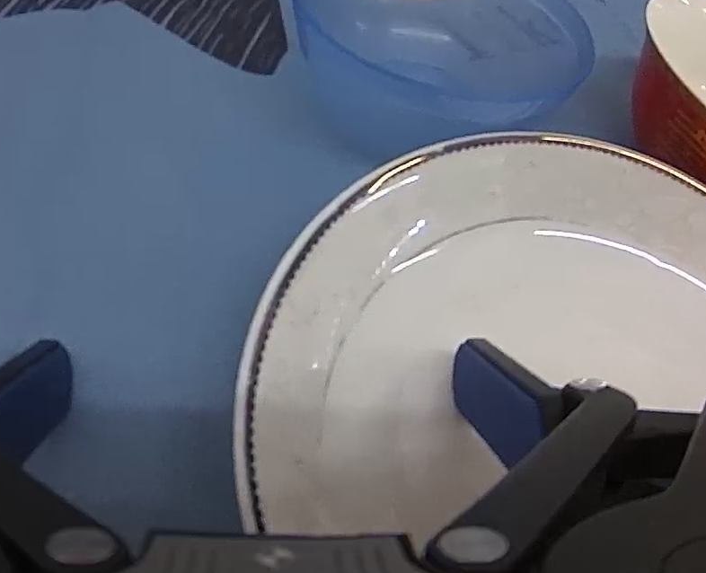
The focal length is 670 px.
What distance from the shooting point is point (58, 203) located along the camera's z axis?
0.19 meters

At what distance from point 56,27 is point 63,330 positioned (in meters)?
0.14

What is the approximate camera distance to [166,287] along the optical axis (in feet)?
0.58

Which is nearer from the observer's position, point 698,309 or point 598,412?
point 598,412

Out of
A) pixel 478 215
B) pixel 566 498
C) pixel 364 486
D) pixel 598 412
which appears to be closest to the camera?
pixel 566 498

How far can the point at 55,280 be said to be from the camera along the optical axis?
17.0 cm

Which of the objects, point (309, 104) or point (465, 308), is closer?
point (465, 308)

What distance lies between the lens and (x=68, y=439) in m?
0.15

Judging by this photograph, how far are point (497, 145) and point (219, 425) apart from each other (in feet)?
0.34

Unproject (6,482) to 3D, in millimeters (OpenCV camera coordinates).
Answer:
(-40, 25, 70)

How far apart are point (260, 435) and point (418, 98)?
100 mm

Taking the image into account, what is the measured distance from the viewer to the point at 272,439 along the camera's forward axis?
0.13 metres

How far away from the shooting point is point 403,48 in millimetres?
258

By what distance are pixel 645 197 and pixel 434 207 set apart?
0.215 feet

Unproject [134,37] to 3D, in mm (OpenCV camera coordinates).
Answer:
(-85, -96, 237)

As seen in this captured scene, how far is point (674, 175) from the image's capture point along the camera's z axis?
7.15 inches

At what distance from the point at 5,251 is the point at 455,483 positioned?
0.13 m

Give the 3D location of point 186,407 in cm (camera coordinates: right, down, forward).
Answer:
(-4.0, 3.0, 15.8)

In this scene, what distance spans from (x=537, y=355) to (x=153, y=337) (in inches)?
3.89

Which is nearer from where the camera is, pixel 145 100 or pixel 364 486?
pixel 364 486

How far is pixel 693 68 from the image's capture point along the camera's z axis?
0.24 meters

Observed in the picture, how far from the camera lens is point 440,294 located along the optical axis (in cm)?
17.1

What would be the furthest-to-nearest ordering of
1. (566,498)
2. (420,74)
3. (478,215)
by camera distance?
(420,74)
(478,215)
(566,498)
